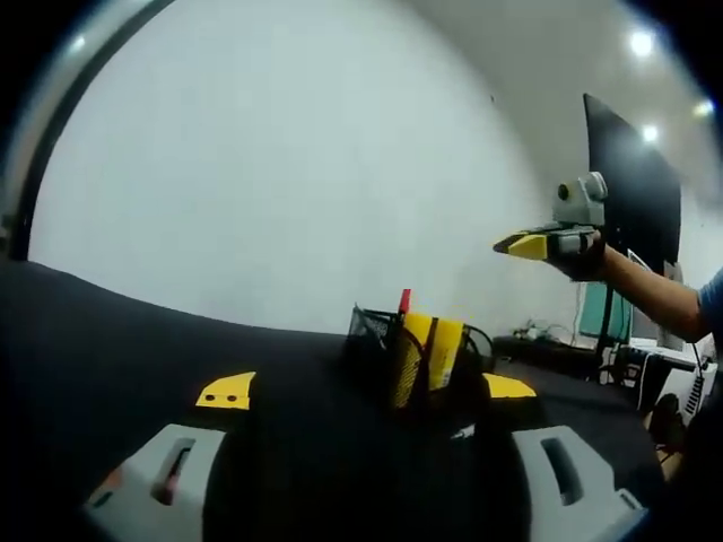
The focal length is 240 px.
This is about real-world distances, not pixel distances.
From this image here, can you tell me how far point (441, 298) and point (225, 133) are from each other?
813mm

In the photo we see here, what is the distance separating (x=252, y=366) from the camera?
251 mm

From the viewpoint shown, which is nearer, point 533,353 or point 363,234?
point 363,234

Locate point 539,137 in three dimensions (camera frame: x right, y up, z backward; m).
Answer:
(1.461, 1.127, -1.381)

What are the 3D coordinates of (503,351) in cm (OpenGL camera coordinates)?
(76.7, -45.2, -112.5)

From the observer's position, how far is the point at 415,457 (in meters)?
0.14

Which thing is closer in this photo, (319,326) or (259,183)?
(259,183)

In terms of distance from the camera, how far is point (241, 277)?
430 mm

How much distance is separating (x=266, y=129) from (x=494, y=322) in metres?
1.31

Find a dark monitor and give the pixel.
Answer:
(633, 181)

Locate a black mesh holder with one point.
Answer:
[375, 337]

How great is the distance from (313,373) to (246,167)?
40.4 centimetres

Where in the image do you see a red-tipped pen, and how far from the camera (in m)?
(403, 302), 0.273 m

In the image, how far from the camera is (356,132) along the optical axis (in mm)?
563

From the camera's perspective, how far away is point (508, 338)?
1.16 m

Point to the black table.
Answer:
[113, 339]

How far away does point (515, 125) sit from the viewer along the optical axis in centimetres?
137.3

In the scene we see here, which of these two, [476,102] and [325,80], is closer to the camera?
[325,80]

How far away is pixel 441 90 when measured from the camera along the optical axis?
0.79 metres

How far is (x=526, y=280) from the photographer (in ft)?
4.85

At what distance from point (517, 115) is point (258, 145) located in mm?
1939
